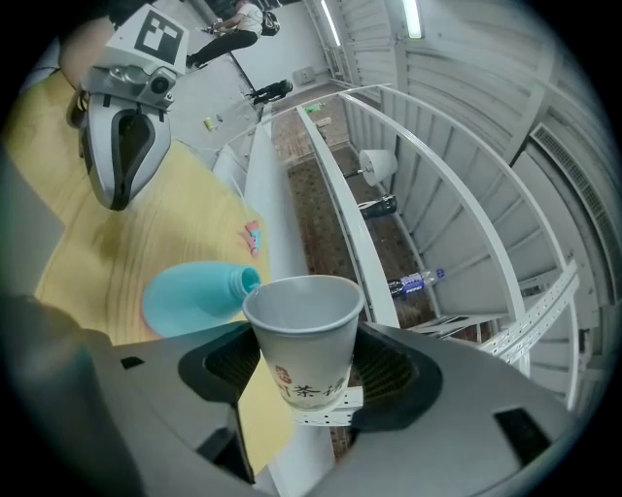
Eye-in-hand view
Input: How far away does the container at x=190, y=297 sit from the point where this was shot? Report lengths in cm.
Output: Looks like 9.1 cm.
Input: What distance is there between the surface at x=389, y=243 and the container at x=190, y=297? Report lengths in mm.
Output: 1145 mm or so.
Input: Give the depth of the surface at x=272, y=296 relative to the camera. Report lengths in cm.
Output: Approximately 9.9 cm.
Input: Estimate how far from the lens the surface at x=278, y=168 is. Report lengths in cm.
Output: 127.4 cm or so.
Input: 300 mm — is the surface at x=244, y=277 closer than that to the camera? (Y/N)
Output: Y
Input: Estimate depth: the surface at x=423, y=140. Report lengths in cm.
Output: Maybe 81.1 cm.
